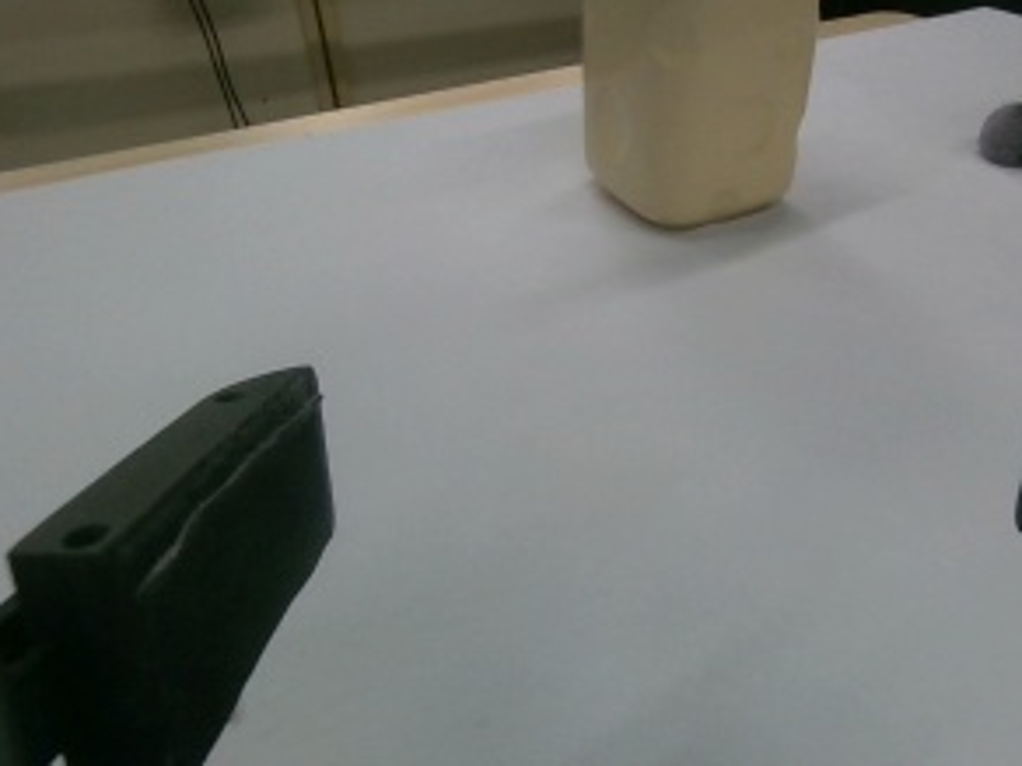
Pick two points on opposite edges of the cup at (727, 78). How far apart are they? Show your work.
Actual span ~ 9.5 cm
Edges: (586, 78), (810, 78)
Span in the image = 810 - 586 = 224 px
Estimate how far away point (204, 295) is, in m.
0.298
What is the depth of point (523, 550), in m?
0.200
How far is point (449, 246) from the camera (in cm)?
32.8
